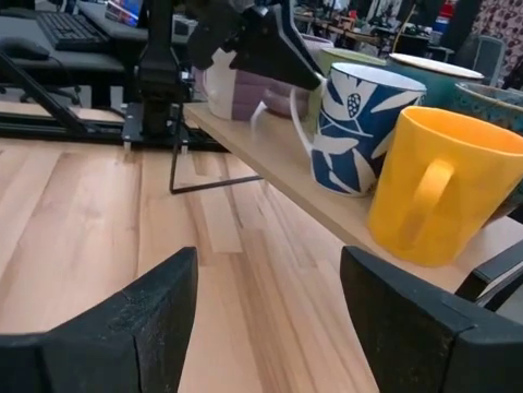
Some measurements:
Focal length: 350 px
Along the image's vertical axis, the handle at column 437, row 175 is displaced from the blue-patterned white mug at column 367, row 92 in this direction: down.
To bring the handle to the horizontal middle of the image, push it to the left.
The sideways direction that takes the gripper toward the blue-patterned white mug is right.
